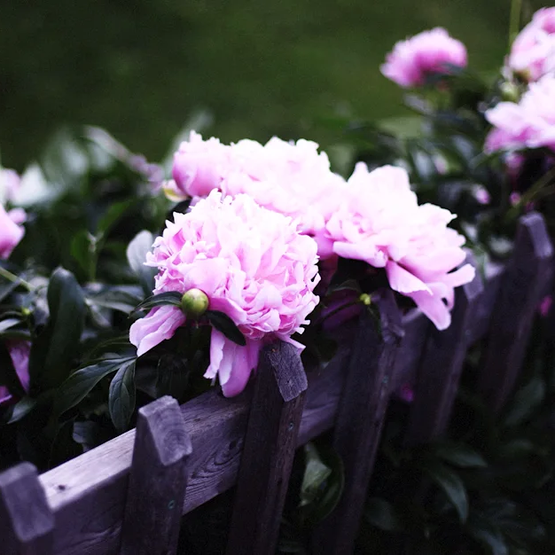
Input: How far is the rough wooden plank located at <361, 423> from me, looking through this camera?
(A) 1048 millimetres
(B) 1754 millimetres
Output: A
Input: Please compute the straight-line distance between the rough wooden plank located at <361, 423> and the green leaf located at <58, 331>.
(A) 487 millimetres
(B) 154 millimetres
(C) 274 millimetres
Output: C
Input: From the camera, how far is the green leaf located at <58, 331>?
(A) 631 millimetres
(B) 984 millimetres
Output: B
